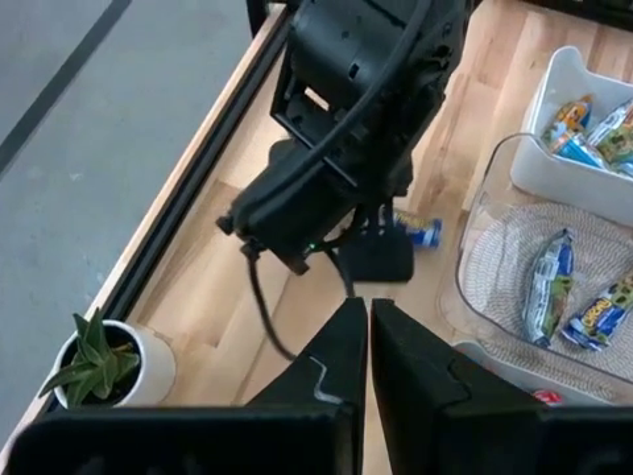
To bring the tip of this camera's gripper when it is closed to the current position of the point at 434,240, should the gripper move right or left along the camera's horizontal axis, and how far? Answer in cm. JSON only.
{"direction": "right", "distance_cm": 10.9}

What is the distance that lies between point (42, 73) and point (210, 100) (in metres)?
0.683

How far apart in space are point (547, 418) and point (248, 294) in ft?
1.350

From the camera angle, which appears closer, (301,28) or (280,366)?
(301,28)

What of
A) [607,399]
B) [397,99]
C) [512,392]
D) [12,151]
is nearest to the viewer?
[512,392]

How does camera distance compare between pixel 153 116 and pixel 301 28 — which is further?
pixel 153 116

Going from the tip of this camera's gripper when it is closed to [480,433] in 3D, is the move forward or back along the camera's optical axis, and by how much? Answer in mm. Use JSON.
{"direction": "back", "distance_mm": 65}

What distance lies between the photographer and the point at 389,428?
82mm

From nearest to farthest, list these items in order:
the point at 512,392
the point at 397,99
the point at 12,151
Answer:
the point at 512,392 < the point at 397,99 < the point at 12,151

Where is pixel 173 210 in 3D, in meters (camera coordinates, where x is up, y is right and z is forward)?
(0.029, -0.151, 0.456)

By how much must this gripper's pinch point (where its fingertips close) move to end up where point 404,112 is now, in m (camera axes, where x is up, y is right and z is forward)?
(0.080, 0.029, 0.095)

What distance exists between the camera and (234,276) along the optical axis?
1.448ft

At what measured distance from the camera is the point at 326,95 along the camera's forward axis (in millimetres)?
221

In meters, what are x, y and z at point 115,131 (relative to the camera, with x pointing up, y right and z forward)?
(0.374, -0.709, 1.520)

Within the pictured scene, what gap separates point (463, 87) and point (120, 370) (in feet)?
1.552

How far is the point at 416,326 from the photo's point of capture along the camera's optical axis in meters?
0.086

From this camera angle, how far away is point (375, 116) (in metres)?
0.213

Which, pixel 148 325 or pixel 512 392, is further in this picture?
pixel 148 325

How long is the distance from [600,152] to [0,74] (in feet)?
6.573

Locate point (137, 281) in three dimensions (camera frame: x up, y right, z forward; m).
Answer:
(-0.044, -0.179, 0.432)

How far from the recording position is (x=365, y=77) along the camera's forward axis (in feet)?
0.629

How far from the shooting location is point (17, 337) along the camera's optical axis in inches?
49.95

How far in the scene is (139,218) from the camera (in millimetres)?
1381

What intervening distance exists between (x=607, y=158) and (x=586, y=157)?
4.6cm

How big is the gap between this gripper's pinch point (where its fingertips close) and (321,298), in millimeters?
323

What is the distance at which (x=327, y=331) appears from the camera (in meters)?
0.084

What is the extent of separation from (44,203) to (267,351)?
1.348 meters
